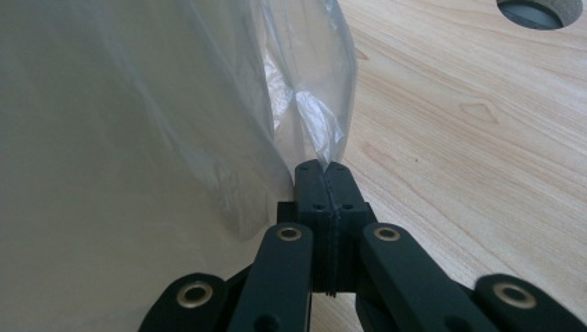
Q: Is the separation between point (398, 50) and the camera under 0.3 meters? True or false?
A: True.
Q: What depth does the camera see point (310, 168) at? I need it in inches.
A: 4.3 inches, roughly.
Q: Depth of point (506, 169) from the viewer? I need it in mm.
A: Somewhere near 155 millimeters.
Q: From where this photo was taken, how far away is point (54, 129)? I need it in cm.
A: It's 18.9 centimeters away.
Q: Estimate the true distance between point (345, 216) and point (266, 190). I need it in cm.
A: That's roughly 7.8 centimeters.
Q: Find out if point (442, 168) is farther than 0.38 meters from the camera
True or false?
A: False.
